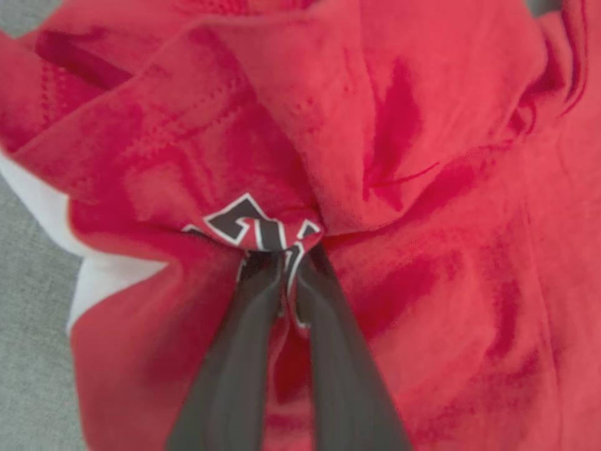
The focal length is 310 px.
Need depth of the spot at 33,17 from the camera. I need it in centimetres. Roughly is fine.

roughly 9 cm

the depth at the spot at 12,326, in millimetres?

roughly 106 mm

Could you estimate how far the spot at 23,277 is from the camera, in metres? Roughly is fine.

roughly 0.10 m

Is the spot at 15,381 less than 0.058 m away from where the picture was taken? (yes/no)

no

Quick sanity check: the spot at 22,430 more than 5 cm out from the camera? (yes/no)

yes

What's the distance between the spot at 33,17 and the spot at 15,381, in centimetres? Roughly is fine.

roughly 13 cm

